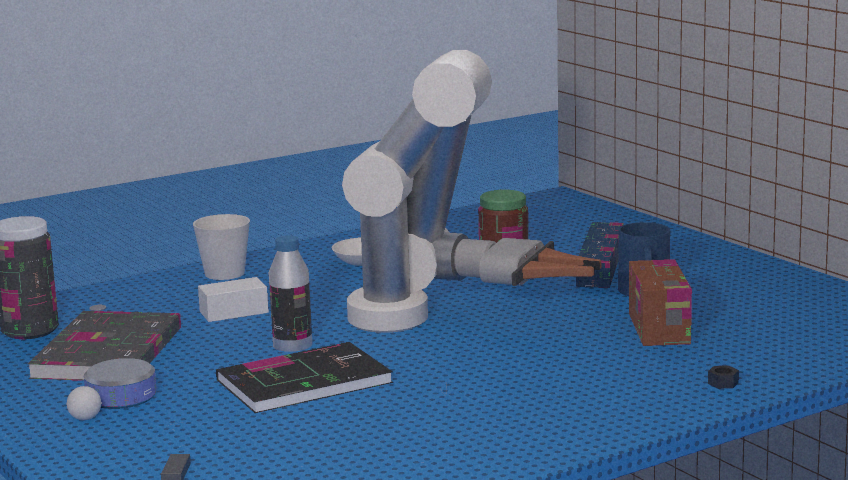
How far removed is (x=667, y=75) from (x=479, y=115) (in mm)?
3644

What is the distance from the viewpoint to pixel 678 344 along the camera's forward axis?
218.4 cm

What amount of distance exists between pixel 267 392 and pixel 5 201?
3592 mm

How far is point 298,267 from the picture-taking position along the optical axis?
7.155 feet

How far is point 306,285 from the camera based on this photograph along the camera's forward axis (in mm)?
2192

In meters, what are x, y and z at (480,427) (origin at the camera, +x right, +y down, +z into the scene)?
(0.064, 0.214, 1.949)

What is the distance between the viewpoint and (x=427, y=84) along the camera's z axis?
2150 millimetres

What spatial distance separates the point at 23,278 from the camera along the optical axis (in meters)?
2.25

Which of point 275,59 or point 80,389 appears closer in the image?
point 80,389

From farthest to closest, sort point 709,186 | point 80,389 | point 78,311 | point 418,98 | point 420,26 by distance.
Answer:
point 420,26, point 709,186, point 78,311, point 418,98, point 80,389

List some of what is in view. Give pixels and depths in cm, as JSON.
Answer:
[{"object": "box", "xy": [233, 299], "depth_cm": 232.6}, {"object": "book", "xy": [103, 342], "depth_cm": 219.8}]

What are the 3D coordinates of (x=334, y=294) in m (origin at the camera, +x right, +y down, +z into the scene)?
(-0.127, 0.077, 2.418)

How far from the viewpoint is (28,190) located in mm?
5455

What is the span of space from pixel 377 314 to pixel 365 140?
383.8 centimetres

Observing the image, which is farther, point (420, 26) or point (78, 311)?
point (420, 26)

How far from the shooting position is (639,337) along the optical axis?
87.02 inches

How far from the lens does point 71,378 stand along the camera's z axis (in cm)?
213.2

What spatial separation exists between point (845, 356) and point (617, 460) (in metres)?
0.41
